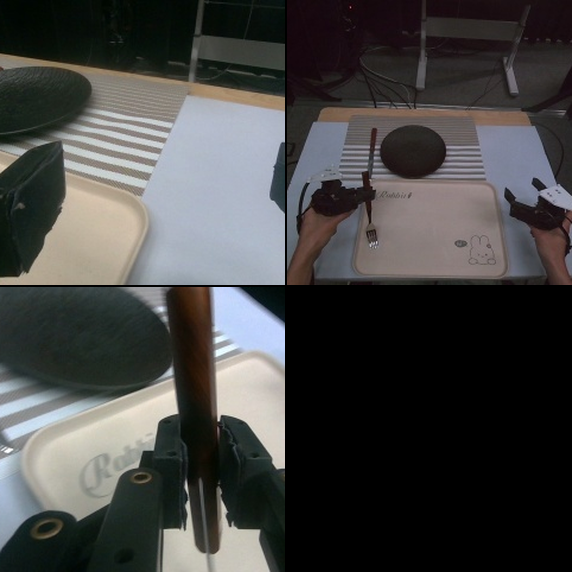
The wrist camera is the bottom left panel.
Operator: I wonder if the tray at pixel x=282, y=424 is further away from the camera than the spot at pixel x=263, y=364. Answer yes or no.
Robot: No.
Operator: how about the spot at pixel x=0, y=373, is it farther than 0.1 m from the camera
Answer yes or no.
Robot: Yes.
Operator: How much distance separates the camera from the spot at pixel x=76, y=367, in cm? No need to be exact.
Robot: Roughly 26 cm.
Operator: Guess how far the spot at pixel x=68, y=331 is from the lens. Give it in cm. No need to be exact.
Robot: Around 29 cm.
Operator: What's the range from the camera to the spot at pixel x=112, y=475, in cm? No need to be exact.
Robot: 20 cm.
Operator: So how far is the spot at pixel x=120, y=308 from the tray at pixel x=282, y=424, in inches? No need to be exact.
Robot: I'd say 10 in.
